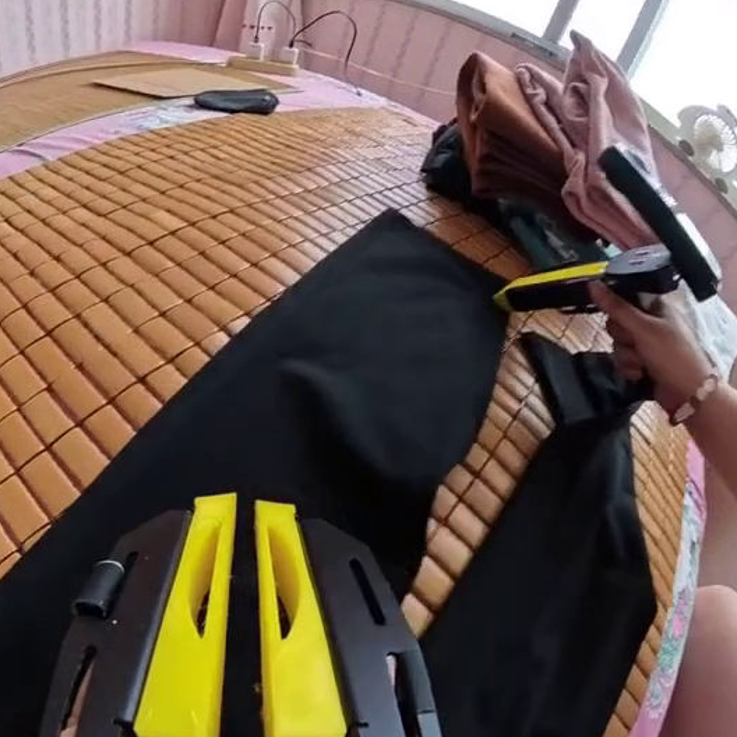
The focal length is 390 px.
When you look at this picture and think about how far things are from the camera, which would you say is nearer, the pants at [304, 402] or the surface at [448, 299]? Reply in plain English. From the camera's viewpoint, the closer of the pants at [304, 402] and the surface at [448, 299] is the pants at [304, 402].
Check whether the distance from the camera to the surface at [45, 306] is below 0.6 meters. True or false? true
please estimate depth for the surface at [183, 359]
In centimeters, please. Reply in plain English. The surface at [183, 359] appears at a camera distance of 25.4 centimeters.
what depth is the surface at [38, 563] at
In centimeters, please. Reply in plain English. Along the camera's viewing axis, the surface at [38, 563] is 13.5 centimeters out.
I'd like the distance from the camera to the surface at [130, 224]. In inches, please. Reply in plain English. The surface at [130, 224] appears at a camera distance of 13.4 inches.
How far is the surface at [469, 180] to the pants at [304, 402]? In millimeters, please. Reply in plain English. Measured in 3D, the distance from the surface at [469, 180] to the pants at [304, 402] is 485 millimeters.
